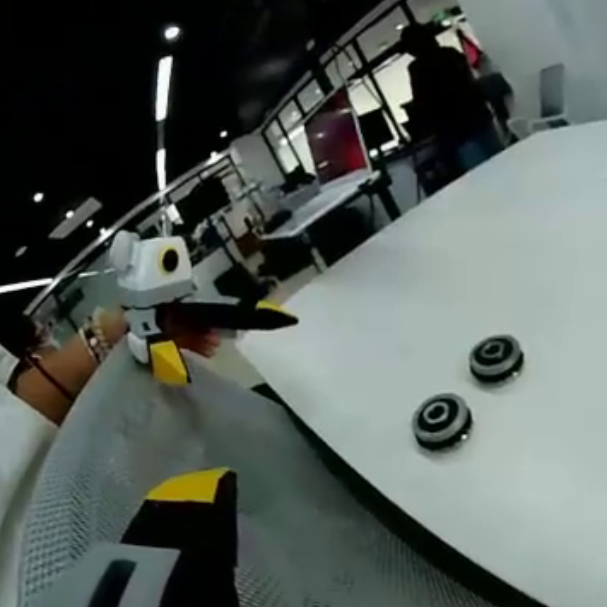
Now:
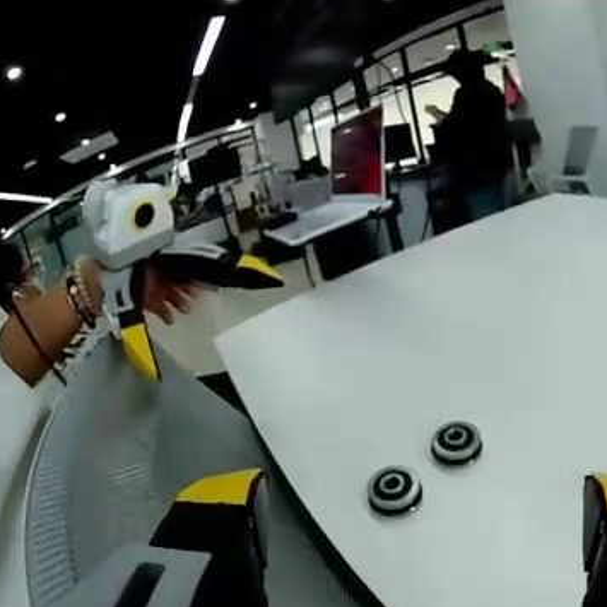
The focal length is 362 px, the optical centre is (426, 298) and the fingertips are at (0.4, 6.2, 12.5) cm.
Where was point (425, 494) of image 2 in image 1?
[474, 417]
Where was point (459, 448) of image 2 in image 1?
[498, 361]
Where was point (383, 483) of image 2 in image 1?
[427, 414]
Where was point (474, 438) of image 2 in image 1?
[513, 349]
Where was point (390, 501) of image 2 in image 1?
[438, 433]
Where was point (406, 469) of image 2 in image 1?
[448, 395]
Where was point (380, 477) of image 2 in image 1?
[423, 410]
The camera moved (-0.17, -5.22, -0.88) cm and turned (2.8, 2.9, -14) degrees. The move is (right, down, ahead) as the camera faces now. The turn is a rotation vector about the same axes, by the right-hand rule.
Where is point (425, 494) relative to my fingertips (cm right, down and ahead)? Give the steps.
Match in image 1: (474, 417)
Lens distortion: too large to triangulate
Estimated depth ≈ 26.3 cm
Right of the camera ≈ 0.0 cm
Down from the camera ≈ 15.9 cm
From the fingertips = (right, down, depth) - fingertips = (0.0, 15.9, 26.3) - (0.4, 6.2, 12.5) = (-0.4, 9.7, 13.8) cm
Between the fingers? no
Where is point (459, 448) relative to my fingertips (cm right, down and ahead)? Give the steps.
Match in image 1: (498, 361)
Lens distortion: too large to triangulate
Estimated depth ≈ 28.3 cm
Right of the camera ≈ 2.7 cm
Down from the camera ≈ 12.5 cm
From the fingertips = (right, down, depth) - fingertips = (2.7, 12.5, 28.3) - (0.4, 6.2, 12.5) = (2.3, 6.3, 15.8) cm
Between the fingers? no
